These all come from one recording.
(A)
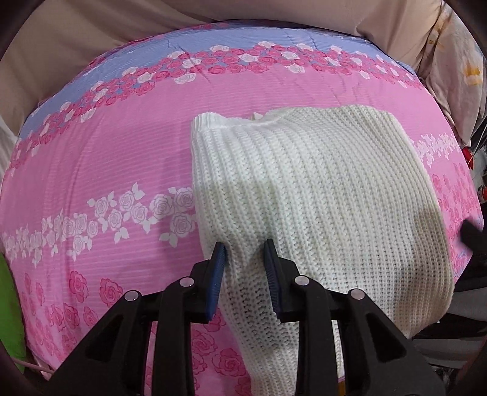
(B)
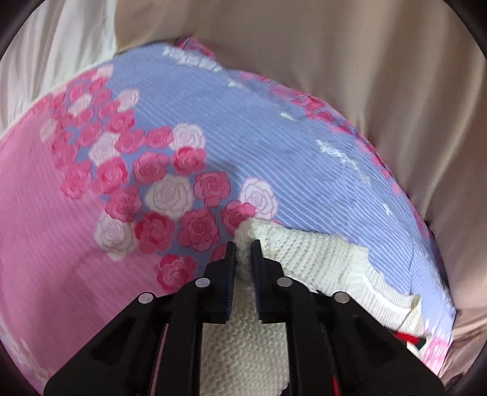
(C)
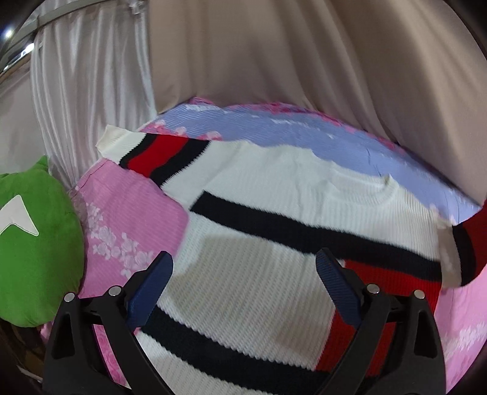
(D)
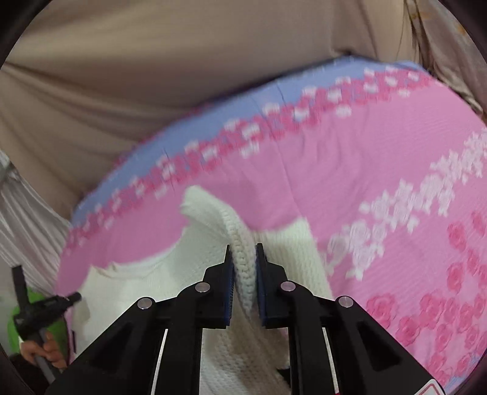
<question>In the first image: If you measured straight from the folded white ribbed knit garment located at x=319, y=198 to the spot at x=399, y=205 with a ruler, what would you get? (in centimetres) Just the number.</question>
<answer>7.4</answer>
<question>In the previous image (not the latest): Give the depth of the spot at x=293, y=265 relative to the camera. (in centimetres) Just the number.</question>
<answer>22.6</answer>
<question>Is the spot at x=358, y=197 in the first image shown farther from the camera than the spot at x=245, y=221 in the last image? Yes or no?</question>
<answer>No.</answer>
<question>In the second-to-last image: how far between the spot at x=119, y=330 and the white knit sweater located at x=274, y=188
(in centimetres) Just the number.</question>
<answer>28.2</answer>
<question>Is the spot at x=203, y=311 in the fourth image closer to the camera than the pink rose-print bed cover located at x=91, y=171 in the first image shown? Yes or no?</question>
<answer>Yes.</answer>
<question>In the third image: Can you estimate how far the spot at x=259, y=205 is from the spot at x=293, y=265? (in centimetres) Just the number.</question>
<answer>10.2</answer>
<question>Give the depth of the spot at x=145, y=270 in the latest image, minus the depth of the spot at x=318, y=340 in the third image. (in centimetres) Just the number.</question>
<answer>9.3</answer>
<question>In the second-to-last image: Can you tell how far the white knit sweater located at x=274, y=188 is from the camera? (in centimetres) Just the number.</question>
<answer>30.1</answer>
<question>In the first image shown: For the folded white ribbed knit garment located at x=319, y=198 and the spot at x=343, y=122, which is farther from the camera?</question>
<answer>spot at x=343, y=122</answer>
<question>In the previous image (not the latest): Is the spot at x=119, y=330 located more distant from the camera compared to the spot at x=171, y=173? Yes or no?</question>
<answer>No.</answer>
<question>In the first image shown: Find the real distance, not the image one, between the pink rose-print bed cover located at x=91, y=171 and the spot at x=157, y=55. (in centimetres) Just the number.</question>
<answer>28.9</answer>
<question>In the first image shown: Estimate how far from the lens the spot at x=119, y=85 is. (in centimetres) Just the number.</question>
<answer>25.4</answer>
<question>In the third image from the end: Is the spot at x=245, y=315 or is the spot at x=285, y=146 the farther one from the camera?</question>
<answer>spot at x=285, y=146</answer>
